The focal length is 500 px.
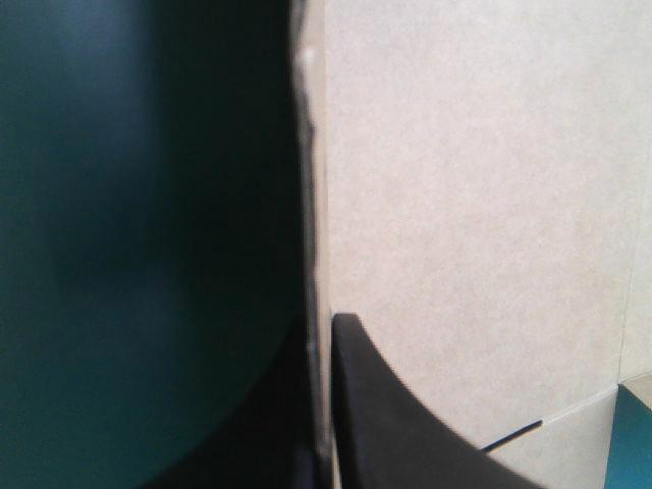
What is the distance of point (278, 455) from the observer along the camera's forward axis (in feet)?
0.214

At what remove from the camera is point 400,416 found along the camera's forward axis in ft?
0.246

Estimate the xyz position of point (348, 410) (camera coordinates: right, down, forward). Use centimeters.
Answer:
(0.4, 2.9, 7.8)

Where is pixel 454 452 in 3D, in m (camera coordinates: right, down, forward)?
(0.017, 0.030, 0.065)

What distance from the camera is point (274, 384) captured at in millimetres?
85

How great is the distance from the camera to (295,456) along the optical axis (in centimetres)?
6.5

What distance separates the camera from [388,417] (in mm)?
75

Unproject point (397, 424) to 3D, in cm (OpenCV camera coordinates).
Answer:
(1.1, 2.9, 7.3)

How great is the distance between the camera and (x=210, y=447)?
2.67 inches

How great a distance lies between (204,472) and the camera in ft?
0.201

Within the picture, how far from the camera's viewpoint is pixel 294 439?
0.069m

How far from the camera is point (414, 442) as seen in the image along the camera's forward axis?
0.223ft
